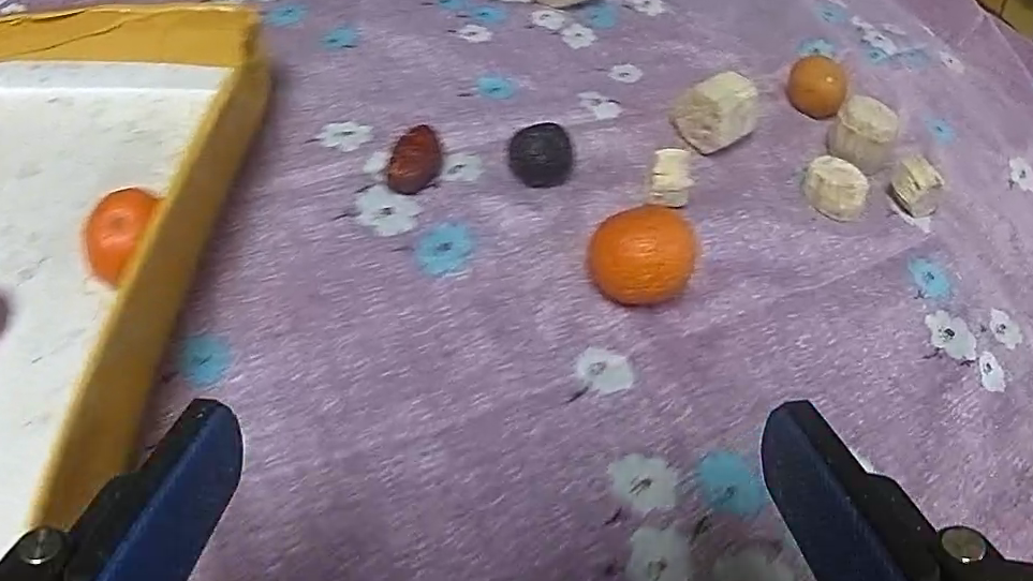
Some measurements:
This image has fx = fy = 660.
Q1. Depth of the small orange at [643, 254] from the viewer, in inches?
A1. Approximately 7.7 in.

Q2. Find the real distance, not the image one, between the small orange at [643, 254] and the yellow-rimmed tray at [46, 410]. (Unit: inches)
A2. Approximately 7.4 in.

Q3. Could you tell me the width of the small orange at [643, 254], in inches?
A3. Approximately 1.3 in.

